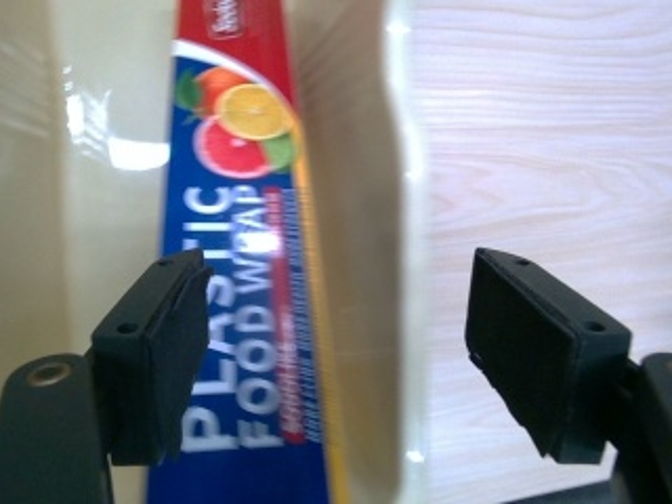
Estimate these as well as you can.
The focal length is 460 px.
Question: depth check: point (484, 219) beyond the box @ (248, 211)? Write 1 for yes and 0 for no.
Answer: 1

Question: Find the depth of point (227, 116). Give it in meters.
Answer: Roughly 0.168 meters.

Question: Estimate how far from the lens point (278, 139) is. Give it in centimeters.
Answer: 16.8 centimeters or so.

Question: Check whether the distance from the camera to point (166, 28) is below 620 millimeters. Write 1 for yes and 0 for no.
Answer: 1

